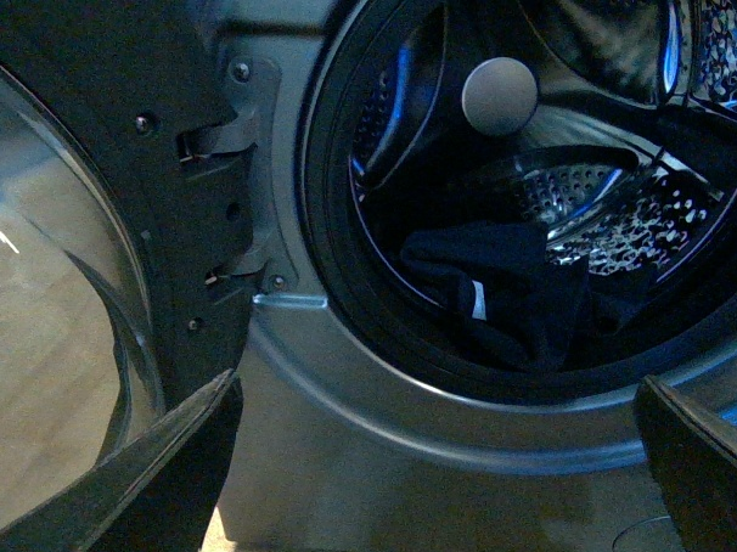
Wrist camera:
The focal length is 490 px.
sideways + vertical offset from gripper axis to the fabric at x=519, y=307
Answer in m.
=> You'd move 0.111 meters right and 0.164 meters down.
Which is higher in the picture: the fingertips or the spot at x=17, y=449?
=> The fingertips are higher in the picture.
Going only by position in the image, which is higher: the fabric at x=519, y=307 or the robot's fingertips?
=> In the image, the fabric at x=519, y=307 appears higher than the robot's fingertips.
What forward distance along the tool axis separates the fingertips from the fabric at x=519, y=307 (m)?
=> Around 0.305 meters to go.
